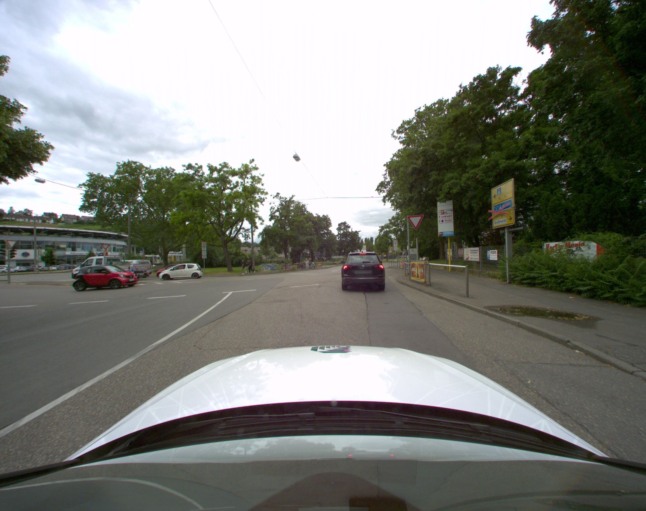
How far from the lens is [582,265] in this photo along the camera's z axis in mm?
6500

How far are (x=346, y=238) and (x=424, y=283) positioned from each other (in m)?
63.1

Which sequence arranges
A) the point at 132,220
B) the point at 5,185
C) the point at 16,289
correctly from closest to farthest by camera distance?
the point at 5,185 < the point at 16,289 < the point at 132,220

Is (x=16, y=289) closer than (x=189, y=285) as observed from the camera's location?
No

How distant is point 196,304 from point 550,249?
1186cm

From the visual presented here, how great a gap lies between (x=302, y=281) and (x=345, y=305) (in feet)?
24.7

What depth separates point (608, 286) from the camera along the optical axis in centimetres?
605

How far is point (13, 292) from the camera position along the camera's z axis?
15314 millimetres

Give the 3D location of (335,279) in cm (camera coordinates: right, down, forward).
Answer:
(48, 153, 1465)

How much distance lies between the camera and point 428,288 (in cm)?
932

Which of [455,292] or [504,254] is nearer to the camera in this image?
[455,292]

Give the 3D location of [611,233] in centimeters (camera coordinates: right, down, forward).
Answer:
(885, -64, 752)

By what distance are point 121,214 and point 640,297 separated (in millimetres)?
58092

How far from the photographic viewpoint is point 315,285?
1206 cm

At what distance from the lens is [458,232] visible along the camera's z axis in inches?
747

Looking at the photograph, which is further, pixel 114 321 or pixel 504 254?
pixel 504 254

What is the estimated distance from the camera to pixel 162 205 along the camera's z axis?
40466mm

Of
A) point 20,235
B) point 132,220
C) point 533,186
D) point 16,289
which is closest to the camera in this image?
point 533,186

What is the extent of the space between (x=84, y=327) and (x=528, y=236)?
14301 mm

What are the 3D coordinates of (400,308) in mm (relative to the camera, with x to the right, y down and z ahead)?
(1958, 1434, 6525)

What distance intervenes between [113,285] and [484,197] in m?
22.5

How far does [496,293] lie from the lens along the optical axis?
776 centimetres

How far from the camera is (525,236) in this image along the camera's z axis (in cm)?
950
